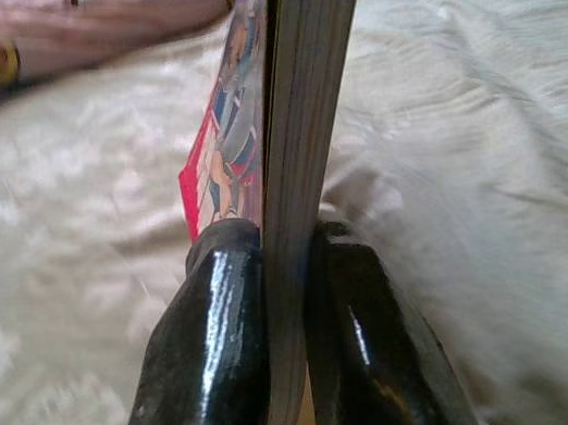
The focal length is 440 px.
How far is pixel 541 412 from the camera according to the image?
17.6cm

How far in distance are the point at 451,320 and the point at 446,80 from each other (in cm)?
25.1

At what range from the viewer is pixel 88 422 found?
0.206 m

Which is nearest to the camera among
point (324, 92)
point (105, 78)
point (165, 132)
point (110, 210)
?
point (324, 92)

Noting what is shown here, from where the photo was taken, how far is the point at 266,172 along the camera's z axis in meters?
0.073

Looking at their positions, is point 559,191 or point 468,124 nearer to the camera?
point 559,191

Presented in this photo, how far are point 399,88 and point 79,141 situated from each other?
0.309 metres

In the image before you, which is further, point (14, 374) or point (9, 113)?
point (9, 113)

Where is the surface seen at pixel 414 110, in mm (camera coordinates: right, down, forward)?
(106, -83, 361)

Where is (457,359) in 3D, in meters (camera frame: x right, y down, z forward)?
(0.080, 0.068, 0.199)

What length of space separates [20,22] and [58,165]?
252mm

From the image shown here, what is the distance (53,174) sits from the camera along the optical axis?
15.06 inches

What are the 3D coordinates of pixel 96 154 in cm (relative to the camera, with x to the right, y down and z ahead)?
(-17.7, -5.4, 39.5)

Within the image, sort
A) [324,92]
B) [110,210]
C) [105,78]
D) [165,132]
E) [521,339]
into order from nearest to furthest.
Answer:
[324,92], [521,339], [110,210], [165,132], [105,78]

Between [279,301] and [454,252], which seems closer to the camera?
[279,301]

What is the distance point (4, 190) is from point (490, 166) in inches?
15.70

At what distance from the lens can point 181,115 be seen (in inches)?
16.56

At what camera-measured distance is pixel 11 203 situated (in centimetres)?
35.9

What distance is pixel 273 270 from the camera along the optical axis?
0.260ft

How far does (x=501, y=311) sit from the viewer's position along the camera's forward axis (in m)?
0.214

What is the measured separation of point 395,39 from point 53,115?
379 millimetres

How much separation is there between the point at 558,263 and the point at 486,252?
1.35 inches

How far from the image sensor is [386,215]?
0.889 feet
